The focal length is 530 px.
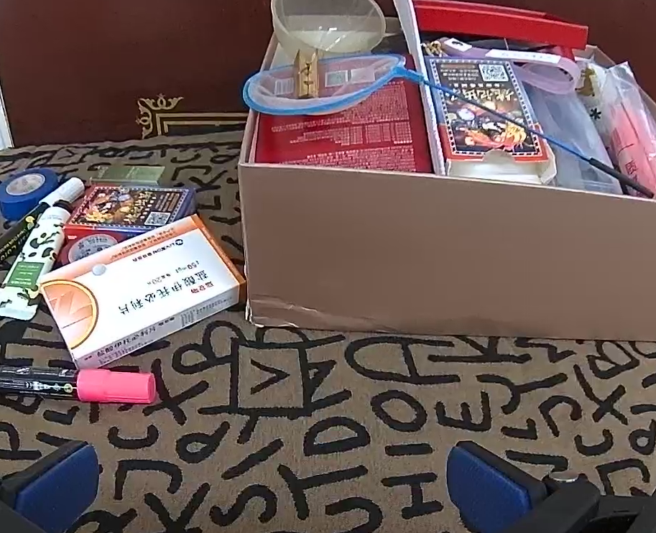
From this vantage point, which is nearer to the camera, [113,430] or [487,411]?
[113,430]

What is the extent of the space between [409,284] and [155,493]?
0.579ft

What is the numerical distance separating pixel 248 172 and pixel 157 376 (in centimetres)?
12.8

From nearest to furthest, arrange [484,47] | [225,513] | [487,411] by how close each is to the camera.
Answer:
[225,513] → [487,411] → [484,47]

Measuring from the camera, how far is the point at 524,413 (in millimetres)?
287

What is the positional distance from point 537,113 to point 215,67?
31.4cm

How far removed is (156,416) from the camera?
270mm

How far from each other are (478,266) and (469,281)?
1.1cm

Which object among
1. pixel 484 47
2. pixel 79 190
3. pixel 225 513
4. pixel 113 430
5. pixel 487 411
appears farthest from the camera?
pixel 79 190

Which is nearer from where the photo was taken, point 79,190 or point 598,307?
point 598,307

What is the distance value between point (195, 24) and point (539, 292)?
0.380m

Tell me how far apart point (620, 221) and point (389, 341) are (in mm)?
156

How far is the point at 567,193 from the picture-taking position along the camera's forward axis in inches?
9.93

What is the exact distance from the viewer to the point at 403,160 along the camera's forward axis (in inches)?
11.51

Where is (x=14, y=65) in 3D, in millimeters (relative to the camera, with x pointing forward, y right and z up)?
(468, -321, 221)

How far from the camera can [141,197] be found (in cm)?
39.9

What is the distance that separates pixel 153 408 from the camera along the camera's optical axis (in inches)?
10.74

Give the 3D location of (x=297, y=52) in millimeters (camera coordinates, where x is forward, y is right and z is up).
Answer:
(339, -18, 143)

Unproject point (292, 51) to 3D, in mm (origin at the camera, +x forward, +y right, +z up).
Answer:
(371, -23, 158)

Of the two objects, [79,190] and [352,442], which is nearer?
[352,442]

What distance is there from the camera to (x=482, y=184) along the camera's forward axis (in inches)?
9.89

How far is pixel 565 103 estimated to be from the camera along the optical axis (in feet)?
1.020

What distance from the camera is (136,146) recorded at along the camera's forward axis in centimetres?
50.7
